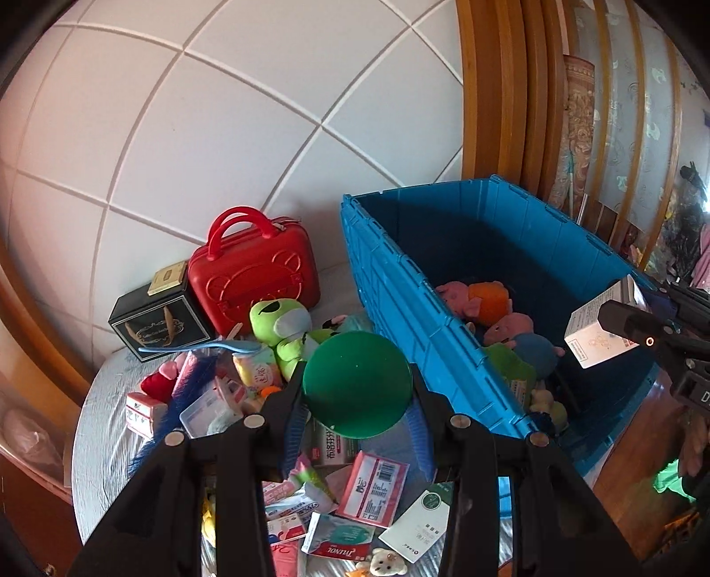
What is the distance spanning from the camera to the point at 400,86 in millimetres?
579

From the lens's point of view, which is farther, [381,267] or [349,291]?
[349,291]

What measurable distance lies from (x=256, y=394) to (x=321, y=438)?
0.480 ft

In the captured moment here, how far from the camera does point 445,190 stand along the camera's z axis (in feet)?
1.874

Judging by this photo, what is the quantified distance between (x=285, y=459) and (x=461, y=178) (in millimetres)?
1006

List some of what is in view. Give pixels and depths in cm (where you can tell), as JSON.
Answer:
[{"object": "blue crate", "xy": [399, 284], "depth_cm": 33.1}, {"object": "blue feather brush", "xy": [177, 399], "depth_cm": 40.8}, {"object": "black box", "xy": [155, 320], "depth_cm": 56.1}, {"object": "green frog plush", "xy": [284, 323], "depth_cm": 49.7}, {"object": "cloth-covered table", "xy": [102, 426]}, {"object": "green round cup", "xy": [357, 377], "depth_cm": 9.3}]

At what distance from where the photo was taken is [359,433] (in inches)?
3.59

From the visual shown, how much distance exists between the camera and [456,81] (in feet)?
1.995

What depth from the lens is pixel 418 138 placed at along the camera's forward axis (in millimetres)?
704

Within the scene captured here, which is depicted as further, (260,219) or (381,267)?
(260,219)

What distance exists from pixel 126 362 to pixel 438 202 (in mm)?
1014

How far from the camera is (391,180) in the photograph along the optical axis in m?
0.766

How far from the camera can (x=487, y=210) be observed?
2.041ft

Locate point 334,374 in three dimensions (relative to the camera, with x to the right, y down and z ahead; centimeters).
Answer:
(-0.7, 2.6, 9.3)

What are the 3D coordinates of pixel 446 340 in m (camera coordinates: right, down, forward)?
(0.089, 0.038, 0.253)

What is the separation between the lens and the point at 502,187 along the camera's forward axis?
552 millimetres

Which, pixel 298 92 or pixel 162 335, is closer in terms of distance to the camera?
pixel 298 92

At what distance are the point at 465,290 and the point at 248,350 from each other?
1.645ft
